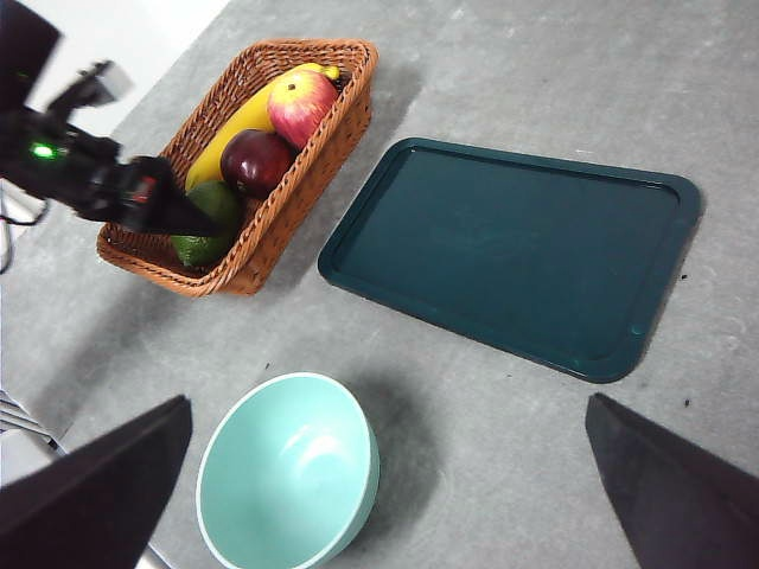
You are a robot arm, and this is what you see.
Going by the picture from the wrist, should the gripper shift up or shift down to point at the red apple-like fruit? Answer: It has to go up to point at the red apple-like fruit.
How far must the jaws travel forward to reach the level of the red apple-like fruit? Answer: The red apple-like fruit: 410 mm.
Looking at the image, how far left or right of the fingertips is the red apple-like fruit? Answer: Approximately 79 mm left.
